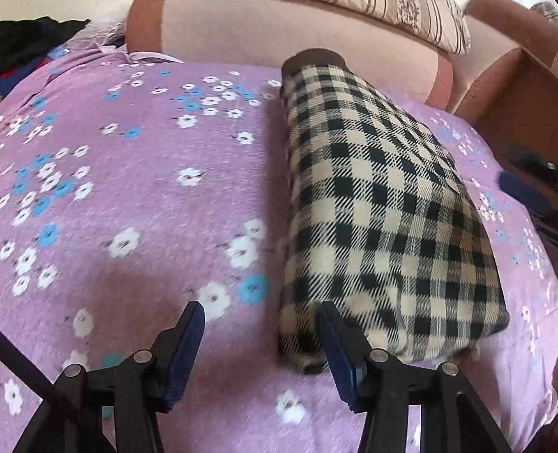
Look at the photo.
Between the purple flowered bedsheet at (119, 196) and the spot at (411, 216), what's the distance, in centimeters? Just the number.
23.1
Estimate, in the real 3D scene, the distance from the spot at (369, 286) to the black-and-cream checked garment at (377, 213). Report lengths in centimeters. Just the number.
4.3
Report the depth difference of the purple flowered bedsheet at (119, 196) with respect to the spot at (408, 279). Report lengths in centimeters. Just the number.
4.1
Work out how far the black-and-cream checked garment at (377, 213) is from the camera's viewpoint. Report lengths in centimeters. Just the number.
14.3
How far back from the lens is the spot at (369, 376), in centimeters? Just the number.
6.8
